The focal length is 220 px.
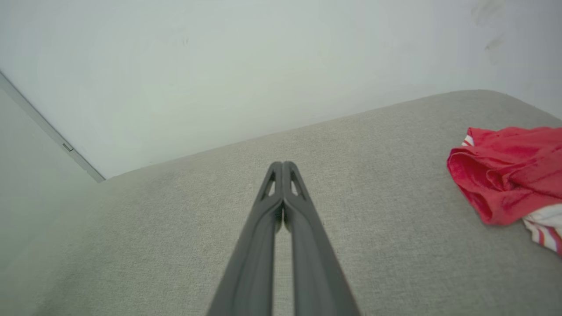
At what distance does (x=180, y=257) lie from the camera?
285 millimetres

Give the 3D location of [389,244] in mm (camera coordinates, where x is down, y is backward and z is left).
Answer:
(91, -217, -112)

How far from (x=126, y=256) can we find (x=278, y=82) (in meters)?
0.517

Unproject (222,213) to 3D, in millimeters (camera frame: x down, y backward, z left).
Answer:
(89, -324, 87)

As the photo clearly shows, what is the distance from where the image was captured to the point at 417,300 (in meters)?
0.177

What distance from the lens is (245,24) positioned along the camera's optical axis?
1.754 feet

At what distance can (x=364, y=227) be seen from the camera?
0.239 m

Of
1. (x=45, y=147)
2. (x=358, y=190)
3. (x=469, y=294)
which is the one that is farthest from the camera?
(x=45, y=147)

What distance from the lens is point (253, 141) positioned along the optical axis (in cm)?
50.6

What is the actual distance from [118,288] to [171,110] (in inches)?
21.56

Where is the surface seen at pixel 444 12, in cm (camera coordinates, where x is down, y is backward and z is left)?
(-33.3, -47.7, -38.1)

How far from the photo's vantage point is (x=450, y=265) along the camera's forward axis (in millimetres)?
187

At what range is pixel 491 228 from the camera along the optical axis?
0.651ft

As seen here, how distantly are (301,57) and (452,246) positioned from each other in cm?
51.6

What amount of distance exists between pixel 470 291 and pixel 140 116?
34.46 inches

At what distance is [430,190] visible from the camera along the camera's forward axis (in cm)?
24.9

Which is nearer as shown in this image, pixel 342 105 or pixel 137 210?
pixel 137 210

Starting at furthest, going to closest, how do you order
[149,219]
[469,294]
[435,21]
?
[435,21] → [149,219] → [469,294]

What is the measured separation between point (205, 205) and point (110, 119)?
64.5cm

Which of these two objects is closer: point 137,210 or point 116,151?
point 137,210

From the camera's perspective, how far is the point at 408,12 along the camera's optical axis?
0.487 metres

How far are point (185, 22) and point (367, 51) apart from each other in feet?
1.553

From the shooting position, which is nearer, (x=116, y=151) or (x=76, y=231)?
(x=76, y=231)
